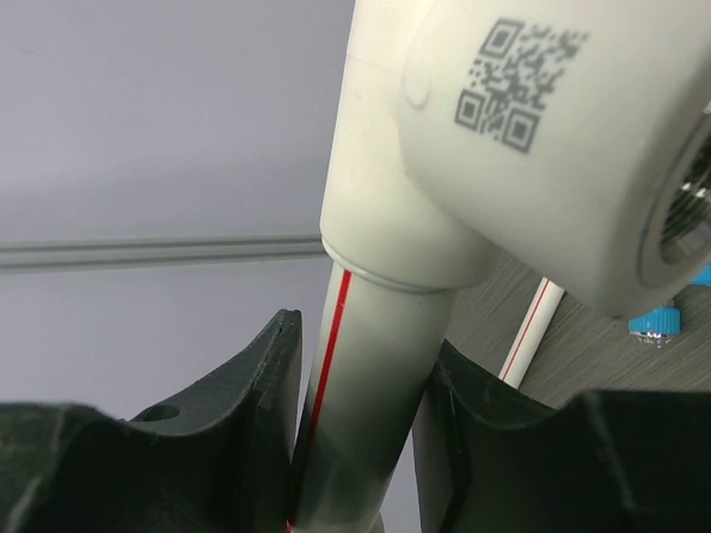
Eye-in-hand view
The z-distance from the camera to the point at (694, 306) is 37.7cm.
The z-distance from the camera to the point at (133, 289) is 62.6cm.
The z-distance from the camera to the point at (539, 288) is 49.4cm.
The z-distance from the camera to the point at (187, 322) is 62.4cm.
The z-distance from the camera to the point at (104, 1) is 42.7cm.
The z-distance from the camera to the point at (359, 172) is 7.6cm.
